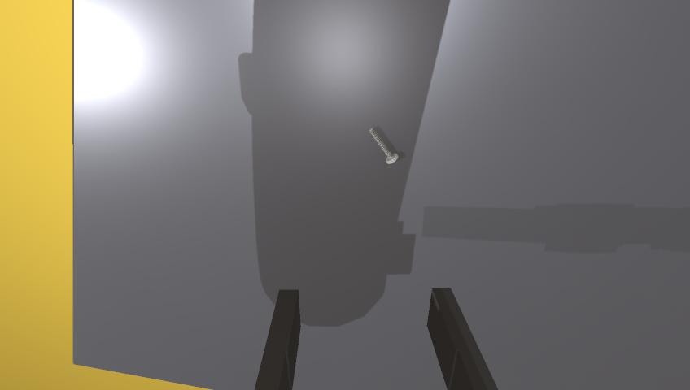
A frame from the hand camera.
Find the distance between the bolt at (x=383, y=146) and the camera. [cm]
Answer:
From the viewpoint of this photo, the bolt at (x=383, y=146) is 18.1cm away.
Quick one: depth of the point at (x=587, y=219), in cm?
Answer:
In camera coordinates, the point at (x=587, y=219) has a depth of 21.3cm.
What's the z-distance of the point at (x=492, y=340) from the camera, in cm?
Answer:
Along the camera's viewing axis, the point at (x=492, y=340) is 26.3cm out.
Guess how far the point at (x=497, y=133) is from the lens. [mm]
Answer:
The point at (x=497, y=133) appears at a camera distance of 185mm.
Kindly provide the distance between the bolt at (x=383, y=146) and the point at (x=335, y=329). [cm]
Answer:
A straight line from the bolt at (x=383, y=146) to the point at (x=335, y=329) would be 15.0cm long.
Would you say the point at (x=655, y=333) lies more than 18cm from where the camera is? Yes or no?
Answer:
yes
